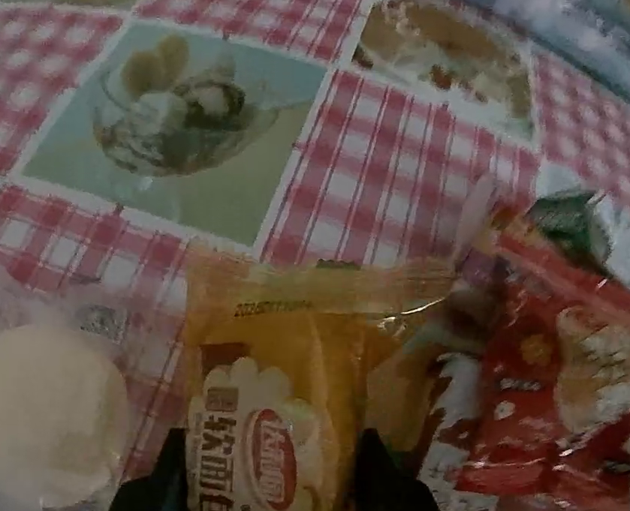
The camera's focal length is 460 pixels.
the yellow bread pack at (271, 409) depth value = 86mm.
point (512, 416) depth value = 115mm.
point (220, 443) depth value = 87mm.
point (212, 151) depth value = 195mm.
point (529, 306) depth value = 135mm.
